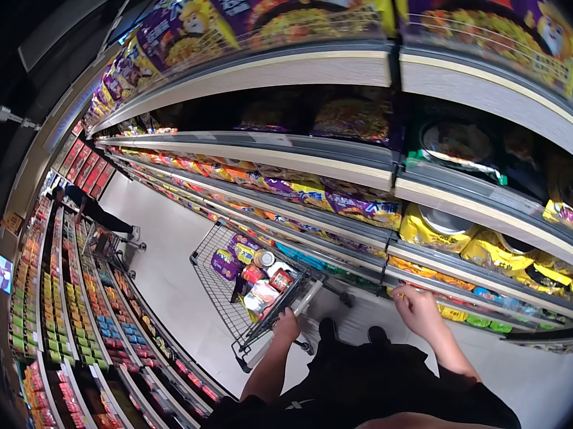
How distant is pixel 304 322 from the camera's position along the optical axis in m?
1.500

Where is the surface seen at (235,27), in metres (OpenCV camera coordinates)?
(-0.066, -0.240, 0.200)

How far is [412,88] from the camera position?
6.09 inches

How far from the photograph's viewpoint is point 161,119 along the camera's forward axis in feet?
2.187

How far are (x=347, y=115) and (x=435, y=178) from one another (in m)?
0.174

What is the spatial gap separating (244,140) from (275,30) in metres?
0.287

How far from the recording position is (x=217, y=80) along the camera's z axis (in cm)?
27.4

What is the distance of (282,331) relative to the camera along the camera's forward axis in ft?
2.028

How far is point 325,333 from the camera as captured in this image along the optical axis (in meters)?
1.384

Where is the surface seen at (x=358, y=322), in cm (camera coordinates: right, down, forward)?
(49.7, 75.5, 134.5)

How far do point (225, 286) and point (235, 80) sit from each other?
1.255m

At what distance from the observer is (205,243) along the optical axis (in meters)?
1.294

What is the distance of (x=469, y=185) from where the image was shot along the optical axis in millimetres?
248

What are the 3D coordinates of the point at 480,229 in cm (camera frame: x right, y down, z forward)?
(42.6, 3.3, 34.2)

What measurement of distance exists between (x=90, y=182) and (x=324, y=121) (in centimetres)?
523.3

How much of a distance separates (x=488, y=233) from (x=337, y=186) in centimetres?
38.5

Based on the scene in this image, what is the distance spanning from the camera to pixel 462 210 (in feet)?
0.825

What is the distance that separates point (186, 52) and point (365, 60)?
29.5 cm
